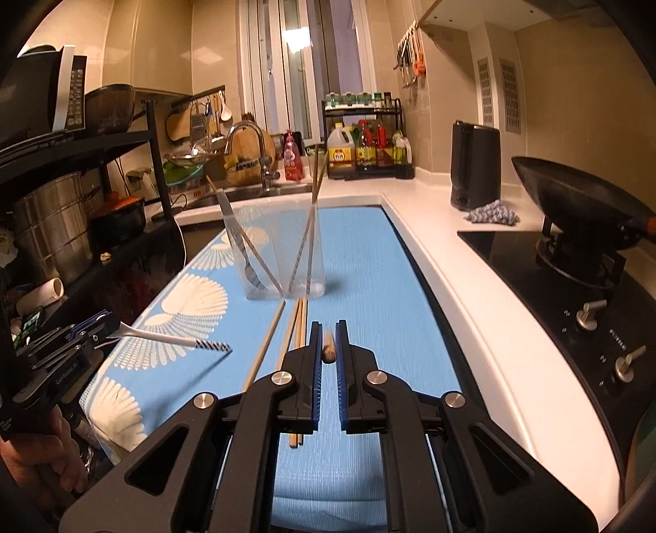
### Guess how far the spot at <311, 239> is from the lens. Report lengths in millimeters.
Approx. 374 millimeters

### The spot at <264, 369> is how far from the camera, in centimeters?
Approx. 28.2 centimeters

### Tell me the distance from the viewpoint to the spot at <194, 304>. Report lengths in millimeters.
Approx. 413 millimeters

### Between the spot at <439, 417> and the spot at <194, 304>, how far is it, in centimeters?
Approx. 44.8 centimeters

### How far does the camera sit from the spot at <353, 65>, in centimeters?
Approx. 110.8 centimeters

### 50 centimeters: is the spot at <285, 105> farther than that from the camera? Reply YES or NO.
YES

